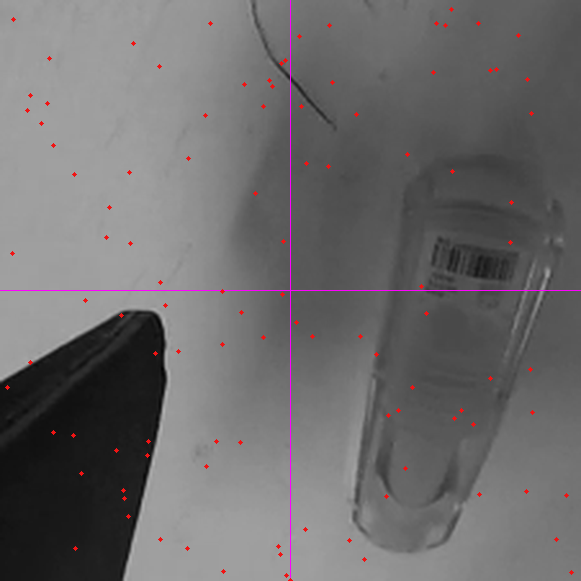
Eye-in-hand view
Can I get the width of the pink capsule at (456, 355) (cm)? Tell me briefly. Probably around 2.6 cm.
